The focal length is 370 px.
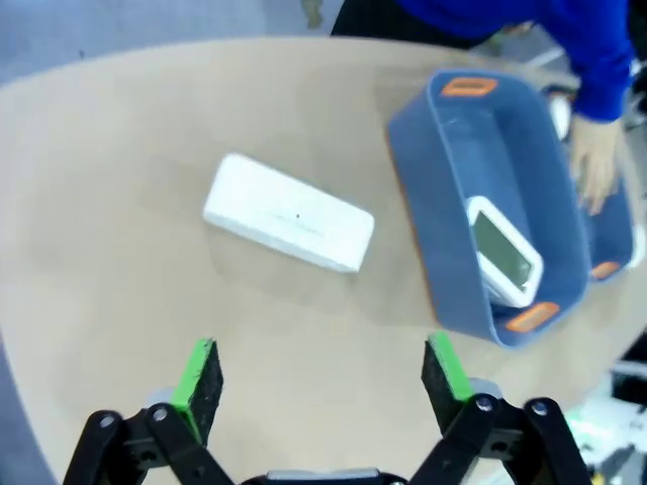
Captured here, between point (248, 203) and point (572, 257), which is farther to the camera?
point (572, 257)

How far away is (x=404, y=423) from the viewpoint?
37.4cm

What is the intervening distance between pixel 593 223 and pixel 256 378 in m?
0.590

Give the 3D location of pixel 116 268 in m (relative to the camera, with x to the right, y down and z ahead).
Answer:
(-0.183, 0.018, 0.291)

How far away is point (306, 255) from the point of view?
1.008 ft

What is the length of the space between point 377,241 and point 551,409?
0.974ft

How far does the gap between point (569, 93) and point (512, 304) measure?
0.321 metres

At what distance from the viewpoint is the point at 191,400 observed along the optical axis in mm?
103

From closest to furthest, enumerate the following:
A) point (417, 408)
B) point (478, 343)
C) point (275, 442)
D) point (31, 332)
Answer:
point (31, 332), point (275, 442), point (417, 408), point (478, 343)

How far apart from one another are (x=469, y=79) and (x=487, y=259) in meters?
0.195

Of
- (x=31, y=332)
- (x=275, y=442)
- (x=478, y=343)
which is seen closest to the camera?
(x=31, y=332)

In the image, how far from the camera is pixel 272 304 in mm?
337

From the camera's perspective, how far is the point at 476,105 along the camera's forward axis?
42.8 centimetres

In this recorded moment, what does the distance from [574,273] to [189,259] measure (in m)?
0.447

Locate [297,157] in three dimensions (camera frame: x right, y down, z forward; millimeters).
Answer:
(-25, -91, 357)

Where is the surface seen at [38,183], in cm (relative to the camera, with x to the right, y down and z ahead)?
(-26.7, -6.1, 26.8)

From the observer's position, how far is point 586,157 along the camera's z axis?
0.407m

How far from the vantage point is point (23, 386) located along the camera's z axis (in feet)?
0.810

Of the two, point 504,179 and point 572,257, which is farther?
point 504,179

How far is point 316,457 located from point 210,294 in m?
0.200

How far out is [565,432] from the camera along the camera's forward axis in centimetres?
7.7

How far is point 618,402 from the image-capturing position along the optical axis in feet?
2.096

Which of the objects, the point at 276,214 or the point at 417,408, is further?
the point at 417,408
